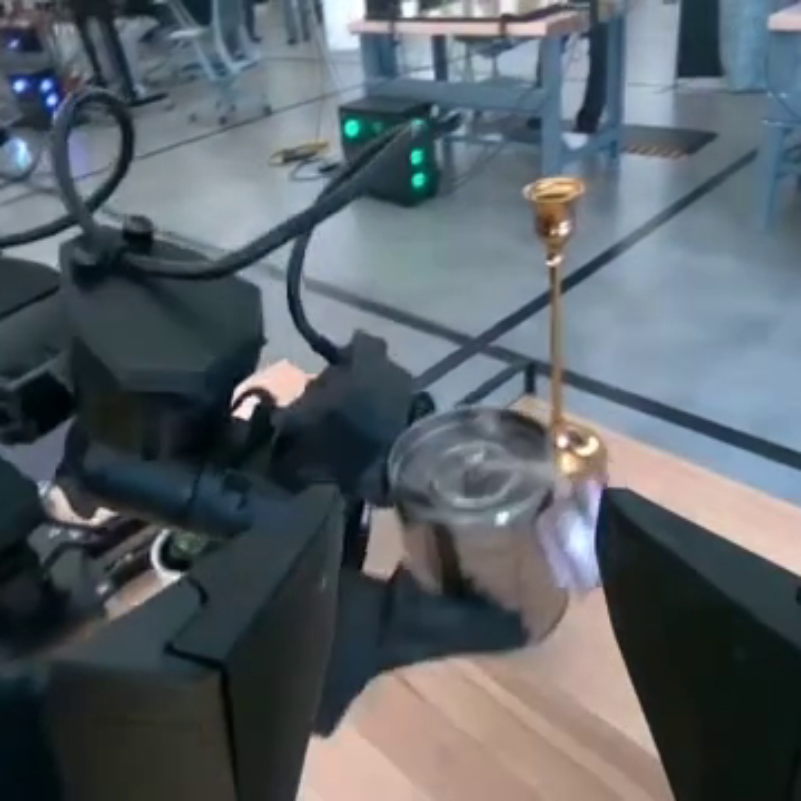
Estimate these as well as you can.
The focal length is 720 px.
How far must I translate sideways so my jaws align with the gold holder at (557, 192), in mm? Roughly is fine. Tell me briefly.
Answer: For the gold holder: 71 millimeters to the right.
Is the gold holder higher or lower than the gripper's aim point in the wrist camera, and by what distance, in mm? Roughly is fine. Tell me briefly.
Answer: Shift 21 millimeters up to line up.
